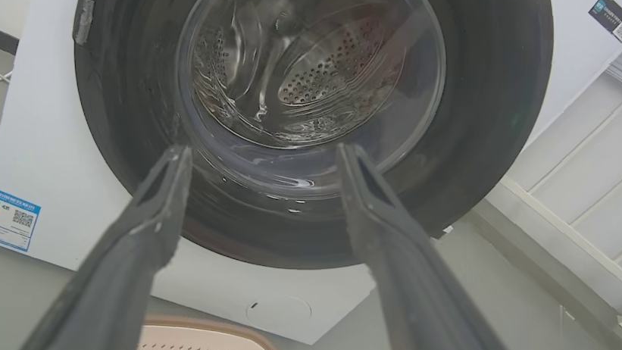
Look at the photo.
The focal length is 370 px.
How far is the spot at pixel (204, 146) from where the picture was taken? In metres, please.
Somewhere near 0.474 m.

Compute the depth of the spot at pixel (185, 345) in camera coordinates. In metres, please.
It's 0.537 m away.

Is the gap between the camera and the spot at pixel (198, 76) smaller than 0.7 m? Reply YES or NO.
YES.

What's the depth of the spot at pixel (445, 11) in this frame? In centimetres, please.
About 37.0 cm.

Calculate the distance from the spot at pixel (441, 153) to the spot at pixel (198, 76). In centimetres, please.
Just about 31.0 cm.

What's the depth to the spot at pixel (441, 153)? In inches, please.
Depth: 18.0 in.

